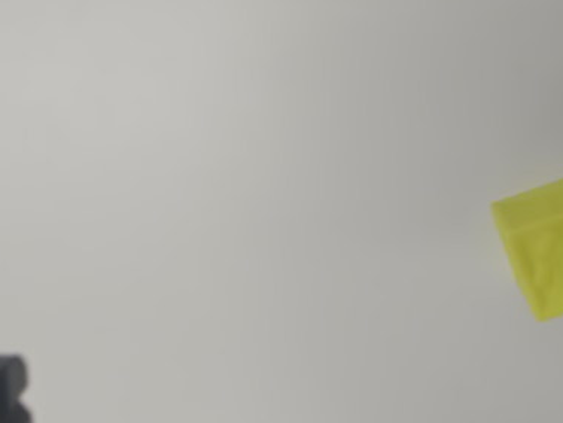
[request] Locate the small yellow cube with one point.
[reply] (562, 246)
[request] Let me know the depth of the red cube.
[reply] No red cube in view.
